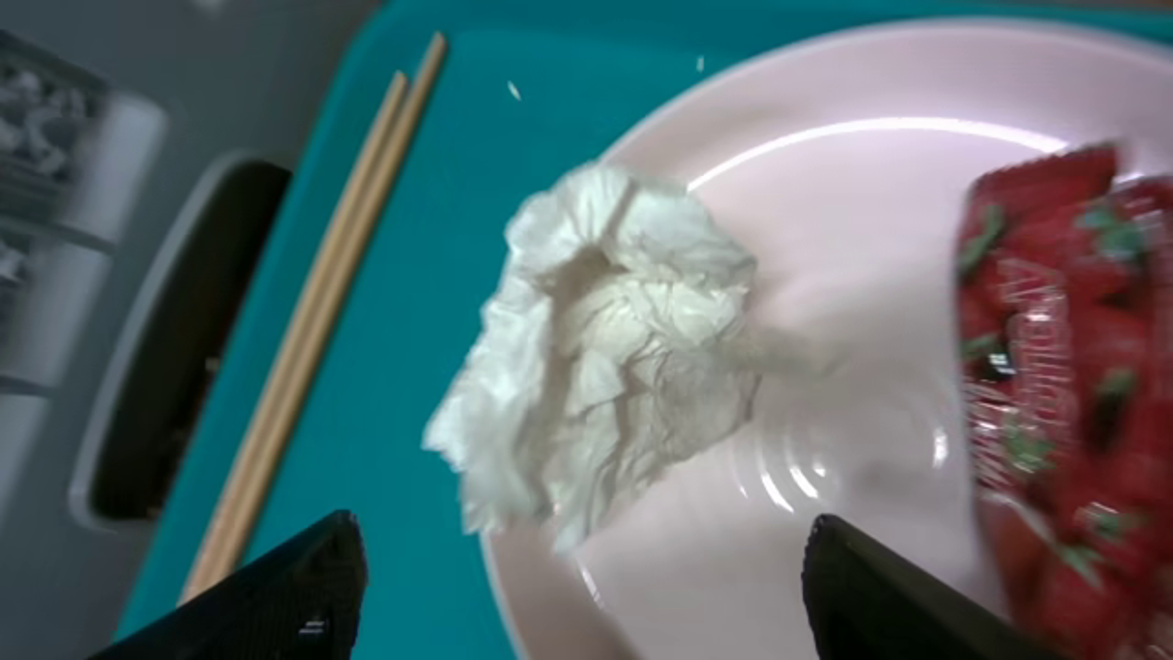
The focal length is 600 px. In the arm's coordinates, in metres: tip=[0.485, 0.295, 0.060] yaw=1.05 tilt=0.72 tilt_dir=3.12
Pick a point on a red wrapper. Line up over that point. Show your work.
Red wrapper: at (1065, 248)
Where the gripper would land: (671, 508)
Error right in the picture ≈ 0.083 m
Error up in the picture ≈ 0.053 m
Picture right, in the arm's axes = (cos(yaw), sin(yaw)) = (cos(1.05), sin(1.05)) = (0.498, 0.867)
Picture up, in the arm's axes = (-sin(yaw), cos(yaw)) = (-0.867, 0.498)
Move = error right · picture right + error up · picture up = 0.083 · (0.498, 0.867) + 0.053 · (-0.867, 0.498) = (-0.005, 0.098) m
New position = tip + move = (0.485, 0.295) + (-0.005, 0.098) = (0.480, 0.393) m
Distance to move = √((-0.005)² + 0.098²) = 0.098 m
Lined up already (within 0.02 m)? 0.098 ≥ 0.02, so no
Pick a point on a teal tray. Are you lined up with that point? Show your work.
Teal tray: at (596, 57)
Where the gripper would land: (671, 508)
Error right in the picture ≈ -0.024 m
Error up in the picture ≈ 0.137 m
Picture right, in the arm's axes = (cos(yaw), sin(yaw)) = (cos(1.05), sin(1.05)) = (0.498, 0.867)
Picture up, in the arm's axes = (-sin(yaw), cos(yaw)) = (-0.867, 0.498)
Move = error right · picture right + error up · picture up = -0.024 · (0.498, 0.867) + 0.137 · (-0.867, 0.498) = (-0.131, 0.047) m
New position = tip + move = (0.485, 0.295) + (-0.131, 0.047) = (0.354, 0.342) m
Distance to move = √((-0.131)² + 0.047²) = 0.139 m
Lined up (within 0.02 m)? 0.139 ≥ 0.02, so no
